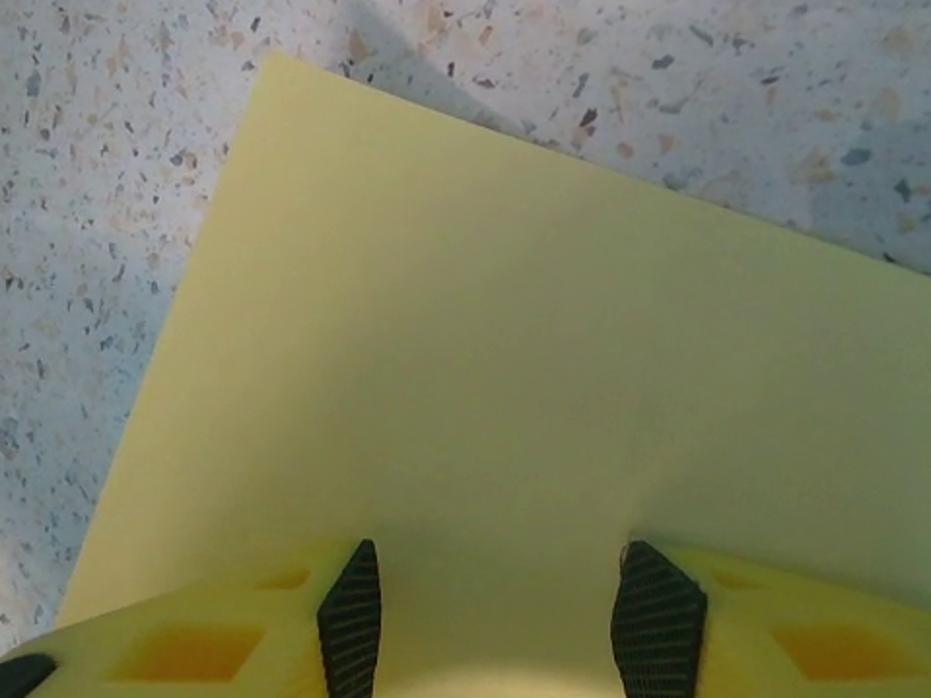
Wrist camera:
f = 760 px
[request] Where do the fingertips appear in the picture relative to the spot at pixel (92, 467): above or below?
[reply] Below
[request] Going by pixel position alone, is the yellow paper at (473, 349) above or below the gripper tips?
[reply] Above
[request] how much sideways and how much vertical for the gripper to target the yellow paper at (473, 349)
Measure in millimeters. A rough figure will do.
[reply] Left 5 millimetres; up 24 millimetres
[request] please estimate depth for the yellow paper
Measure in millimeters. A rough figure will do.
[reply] 97 millimetres
